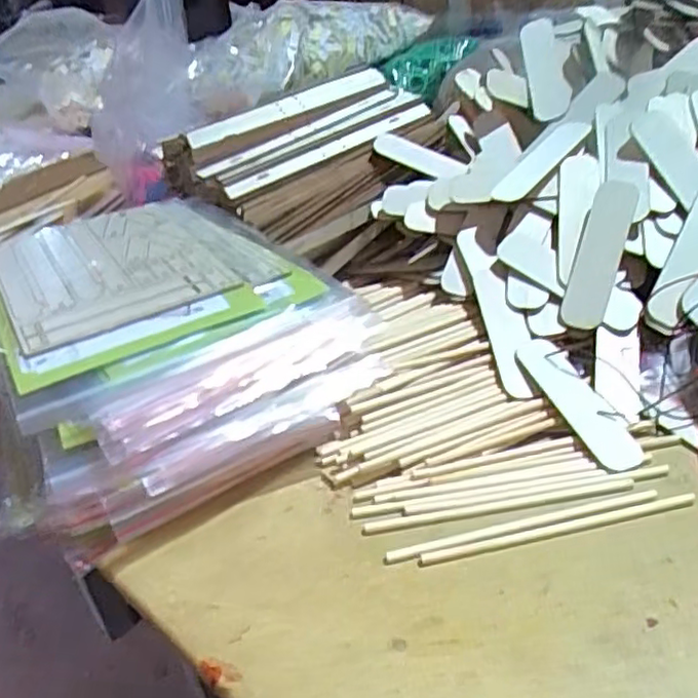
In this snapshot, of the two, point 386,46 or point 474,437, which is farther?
point 386,46

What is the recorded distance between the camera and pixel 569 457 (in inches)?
15.40

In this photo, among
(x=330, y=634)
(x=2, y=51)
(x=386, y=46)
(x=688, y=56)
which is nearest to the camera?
(x=330, y=634)

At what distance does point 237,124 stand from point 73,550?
399 millimetres

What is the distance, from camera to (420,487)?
38.4 cm

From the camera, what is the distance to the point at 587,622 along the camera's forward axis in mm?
310

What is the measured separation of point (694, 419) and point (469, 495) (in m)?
0.151

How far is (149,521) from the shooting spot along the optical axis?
35.6cm

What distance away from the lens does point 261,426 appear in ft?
1.239

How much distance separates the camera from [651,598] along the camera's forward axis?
0.316m

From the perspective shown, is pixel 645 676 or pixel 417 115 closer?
pixel 645 676

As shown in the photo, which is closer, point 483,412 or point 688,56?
point 483,412

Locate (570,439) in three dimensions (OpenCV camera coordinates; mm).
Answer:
(131, 54, 399)

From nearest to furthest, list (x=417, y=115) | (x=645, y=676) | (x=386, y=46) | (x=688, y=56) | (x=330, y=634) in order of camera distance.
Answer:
(x=645, y=676), (x=330, y=634), (x=688, y=56), (x=417, y=115), (x=386, y=46)

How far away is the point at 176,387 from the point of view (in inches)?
14.01

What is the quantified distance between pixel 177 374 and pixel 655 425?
283 mm

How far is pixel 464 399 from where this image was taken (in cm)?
42.8

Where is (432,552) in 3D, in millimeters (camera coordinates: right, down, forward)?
(43, 106, 349)

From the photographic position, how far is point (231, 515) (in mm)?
386

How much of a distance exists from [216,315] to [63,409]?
100 mm

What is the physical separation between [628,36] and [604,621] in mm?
509

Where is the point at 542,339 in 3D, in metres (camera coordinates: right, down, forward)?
(0.128, -0.006, 0.446)

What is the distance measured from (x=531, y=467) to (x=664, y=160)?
0.254 meters
